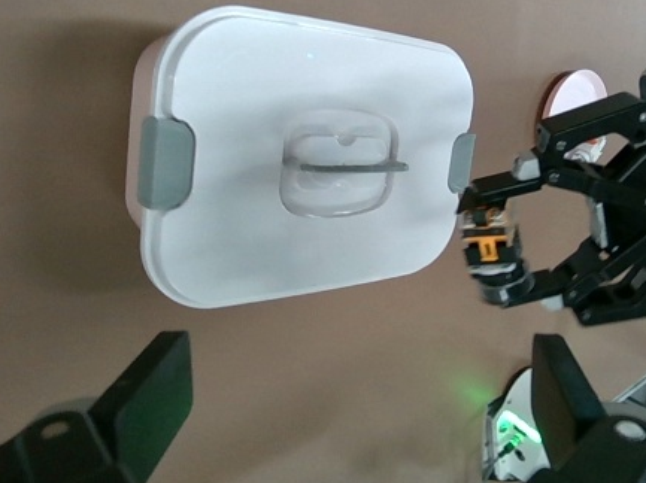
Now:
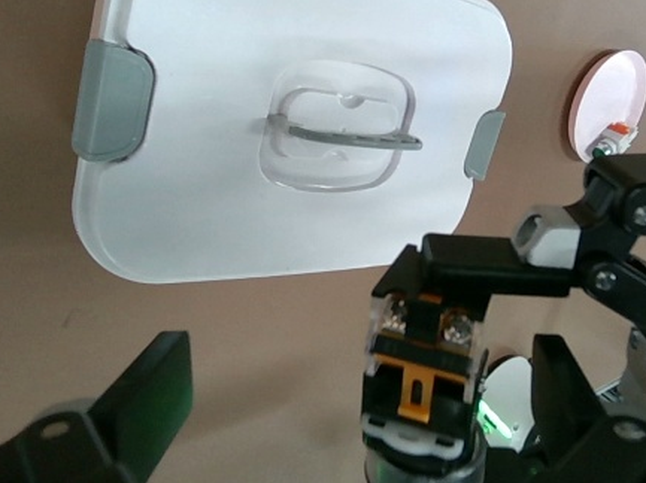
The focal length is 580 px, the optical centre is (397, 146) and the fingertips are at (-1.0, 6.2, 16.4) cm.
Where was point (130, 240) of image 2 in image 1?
[191, 272]
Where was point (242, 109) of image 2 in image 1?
[262, 156]
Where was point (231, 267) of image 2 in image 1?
[272, 287]
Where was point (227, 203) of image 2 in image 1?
[260, 233]
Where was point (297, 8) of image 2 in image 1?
[294, 72]
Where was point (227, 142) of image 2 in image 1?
[254, 183]
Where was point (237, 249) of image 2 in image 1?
[274, 272]
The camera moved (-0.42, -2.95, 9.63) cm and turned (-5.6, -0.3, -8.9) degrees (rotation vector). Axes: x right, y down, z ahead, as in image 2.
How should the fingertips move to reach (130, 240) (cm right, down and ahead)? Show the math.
In image 1: (191, 272)
Lens distortion: small
Without the rotation = (191, 272) rotated by (5.6, 0.3, 8.9) degrees = (185, 181)
Parallax in y = 181 − 240 = -59 px
Pixels from centre = 181 − 146 = 35 px
Depth = (focal length × move down − pixels from centre × move ahead) ÷ parallax = (580 × (-2.95) − 35 × 9.63) ÷ (-59) = (-1711 − 337.05) ÷ (-59) = -2048.05 ÷ (-59) = 34.7 cm
Right of the camera = (x − centre x) × depth ÷ focal length = (130 − 397) × 34.7 ÷ 580 = -16.0 cm
Down from the camera = (y − centre y) × depth ÷ focal length = (240 − 146) × 34.7 ÷ 580 = 5.6 cm
Offset = (right, down, depth) − fingertips = (-16.0, 5.6, 34.7) − (-1.0, 6.2, 16.4) = (-15.0, -0.6, 18.3) cm
Would closing now pinch that exact spot? no
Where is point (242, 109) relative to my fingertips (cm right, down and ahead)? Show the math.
In image 1: (262, 156)
Lens distortion: small
Without the rotation = (262, 156) rotated by (5.6, 0.3, 8.9) degrees = (269, 79)
Parallax in y = 79 − 109 = -30 px
Pixels from centre = 79 − 146 = -67 px
Depth = (focal length × move down − pixels from centre × move ahead) ÷ parallax = (580 × (-2.95) − (-67) × 9.63) ÷ (-30) = (-1711 − (-645.21)) ÷ (-30) = -1065.79 ÷ (-30) = 35.5 cm
Right of the camera = (x − centre x) × depth ÷ focal length = (242 − 397) × 35.5 ÷ 580 = -9.5 cm
Down from the camera = (y − centre y) × depth ÷ focal length = (109 − 146) × 35.5 ÷ 580 = -2.3 cm
Offset = (right, down, depth) − fingertips = (-9.5, -2.3, 35.5) − (-1.0, 6.2, 16.4) = (-8.5, -8.5, 19.1) cm
Would closing now pinch that exact spot? no
